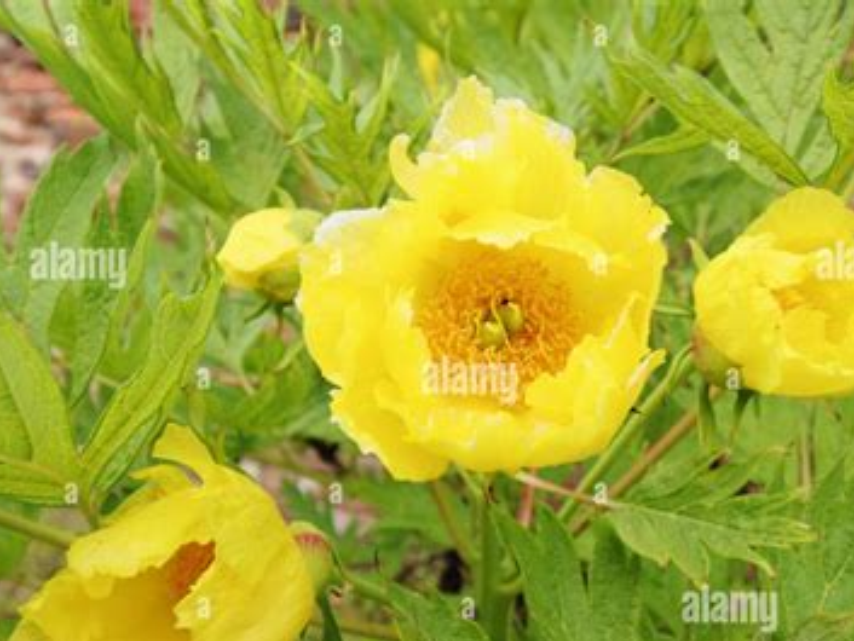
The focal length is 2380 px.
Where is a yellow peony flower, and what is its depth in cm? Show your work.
Pixel: (487, 301)
Edges: (390, 470), (569, 131)
Span in pixels = sqrt((569 - 390)^2 + (470 - 131)^2) = 383 px
Physical span: about 10.8 cm
Depth = focal length * physical span / span in pixels = 2380 * 10.8 / 383 = 67.1 cm
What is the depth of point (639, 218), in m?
0.667
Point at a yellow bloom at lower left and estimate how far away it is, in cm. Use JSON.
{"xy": [175, 598], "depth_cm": 71.4}
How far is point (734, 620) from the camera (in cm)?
81.6
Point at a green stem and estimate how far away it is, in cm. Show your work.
Pixel: (630, 429)
Edges: (562, 521), (690, 349)
Span in pixels = sqrt((690 - 562)^2 + (521 - 349)^2) = 214 px
Physical span: about 6.5 cm
Depth = focal length * physical span / span in pixels = 2380 * 6.5 / 214 = 72.3 cm
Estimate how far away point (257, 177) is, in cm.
90.5
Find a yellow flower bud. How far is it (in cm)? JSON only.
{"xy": [806, 301], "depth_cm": 70.6}
